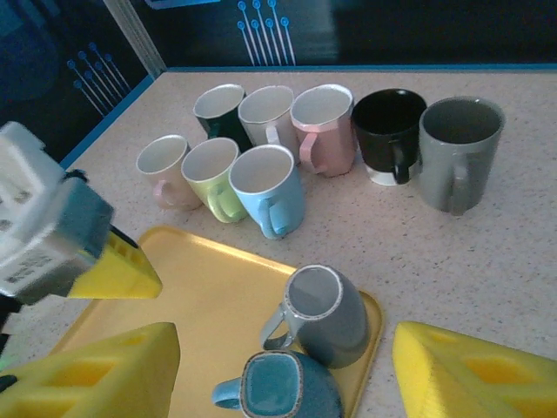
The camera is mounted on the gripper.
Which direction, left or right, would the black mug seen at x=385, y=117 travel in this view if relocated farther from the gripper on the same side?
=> Right.
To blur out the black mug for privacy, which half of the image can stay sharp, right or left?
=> Left.
